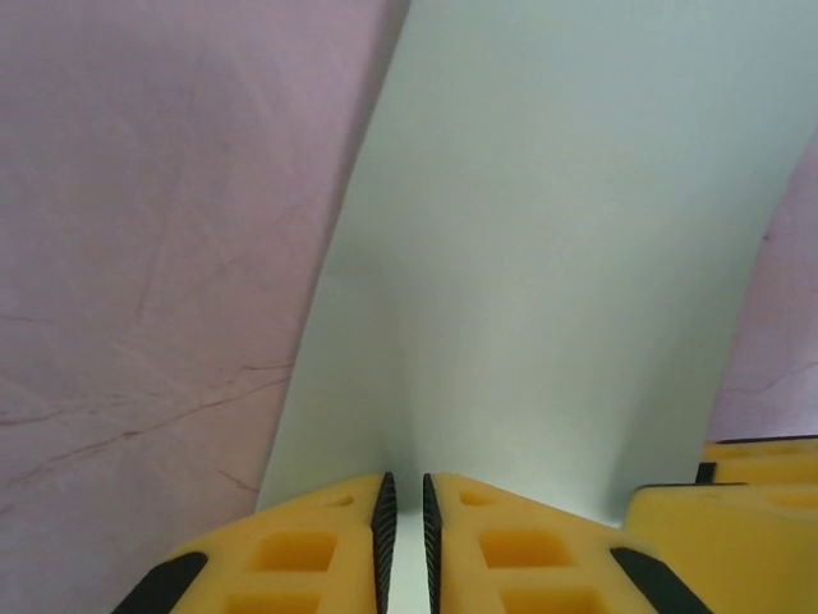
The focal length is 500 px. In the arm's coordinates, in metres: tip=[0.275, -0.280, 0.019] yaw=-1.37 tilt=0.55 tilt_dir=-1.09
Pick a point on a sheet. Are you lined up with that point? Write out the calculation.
Sheet: at (550, 256)
Where the gripper would land: (403, 495)
Offset right in the image ≈ 0.031 m
Offset up in the image ≈ 0.042 m
Image right, in the arm's axes = (cos(yaw), sin(yaw)) = (cos(-1.37), sin(-1.37)) = (0.199, -0.980)
Image up, in the arm's axes = (-sin(yaw), cos(yaw)) = (0.980, 0.199)
Move = offset right × image right + offset up × image up = 0.031 × (0.199, -0.980) + 0.042 × (0.980, 0.199) = (0.047, -0.022) m
Target = tip + move = (0.275, -0.280) + (0.047, -0.022) = (0.322, -0.302) m
Length of the move = √(0.047² + (-0.022)²) = 0.052 m
Lined up (within 0.02 m)? 0.052 ≥ 0.02, so no
